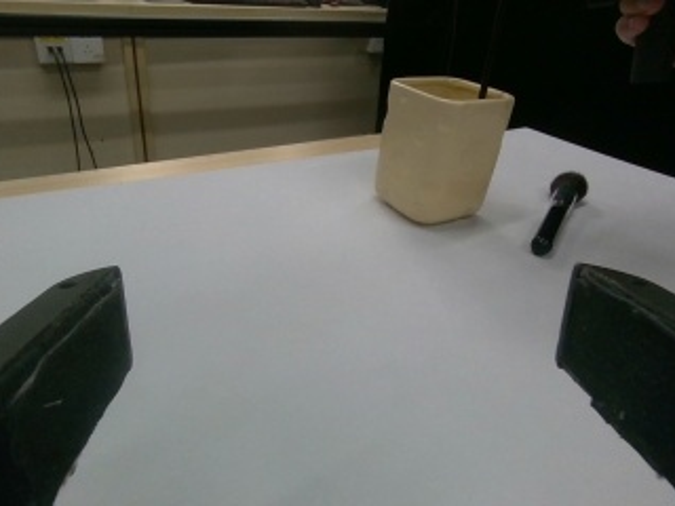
point 211,256 range from camera:
32.7cm
point 602,260 camera range:
39.1cm
which farther point 638,157 or point 598,431:
Point 638,157
